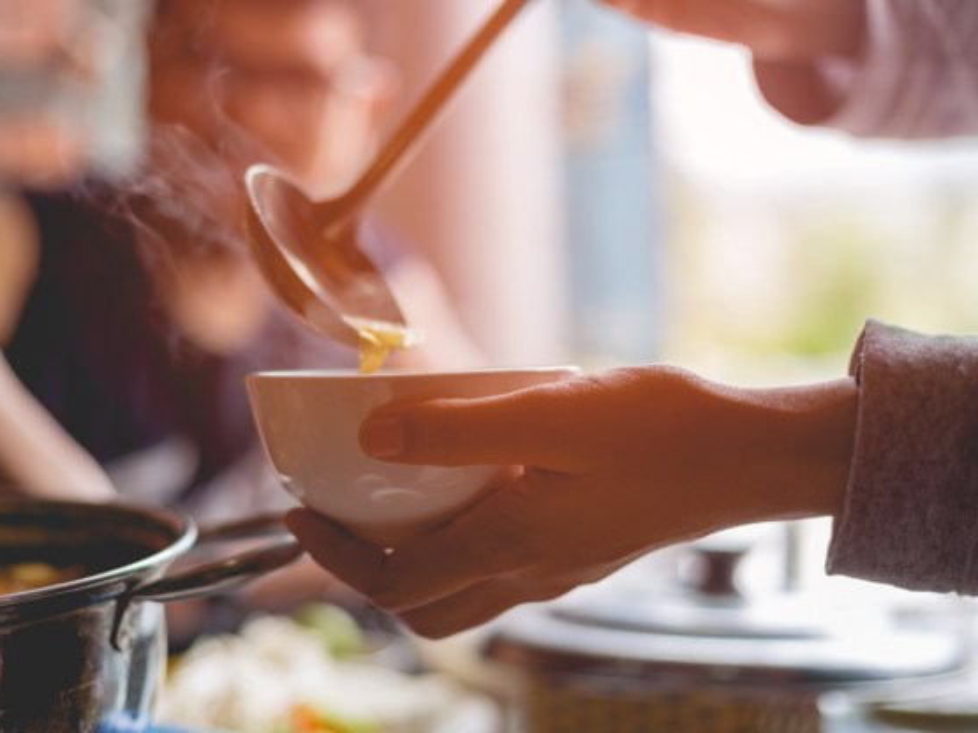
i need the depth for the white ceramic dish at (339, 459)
0.715 m.
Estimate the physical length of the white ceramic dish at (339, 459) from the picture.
0.116 m.
